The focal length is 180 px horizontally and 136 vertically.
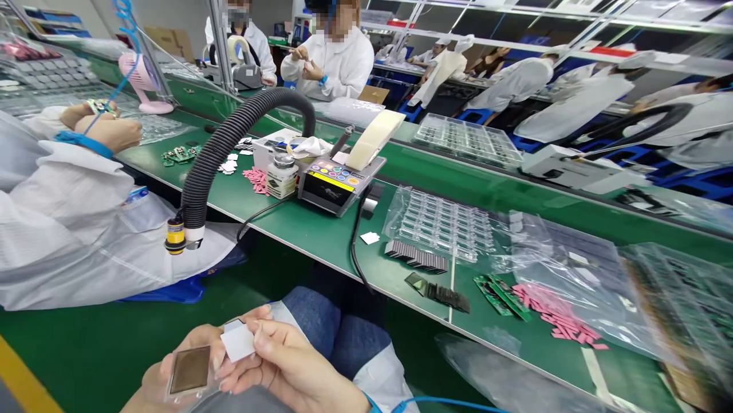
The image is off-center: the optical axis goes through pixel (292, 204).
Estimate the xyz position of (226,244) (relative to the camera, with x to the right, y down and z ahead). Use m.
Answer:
(-0.184, 0.146, 0.502)

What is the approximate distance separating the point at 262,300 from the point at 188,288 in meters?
0.350

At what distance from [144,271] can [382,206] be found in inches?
23.38

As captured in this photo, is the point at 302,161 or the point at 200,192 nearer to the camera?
the point at 200,192

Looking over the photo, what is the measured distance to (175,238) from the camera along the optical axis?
22.9 centimetres

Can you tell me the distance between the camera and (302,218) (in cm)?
38.8

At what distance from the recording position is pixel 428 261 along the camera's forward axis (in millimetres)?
314

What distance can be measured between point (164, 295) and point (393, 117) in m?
1.074

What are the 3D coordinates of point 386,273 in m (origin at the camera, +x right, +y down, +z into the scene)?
(0.165, 0.162, 0.317)

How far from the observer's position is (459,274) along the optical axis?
333 mm

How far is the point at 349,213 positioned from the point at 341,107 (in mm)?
687

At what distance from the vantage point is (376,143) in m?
0.251

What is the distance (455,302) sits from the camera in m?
0.292

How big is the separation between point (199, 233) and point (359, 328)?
46.4 centimetres

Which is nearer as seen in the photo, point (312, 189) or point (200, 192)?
point (200, 192)

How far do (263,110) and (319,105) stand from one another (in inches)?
35.02

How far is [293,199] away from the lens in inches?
16.22

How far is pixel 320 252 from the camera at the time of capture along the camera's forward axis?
0.341m

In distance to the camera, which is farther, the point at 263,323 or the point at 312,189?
the point at 312,189

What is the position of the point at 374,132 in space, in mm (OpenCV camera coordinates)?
(112, -130, 246)

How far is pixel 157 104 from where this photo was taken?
0.620 metres
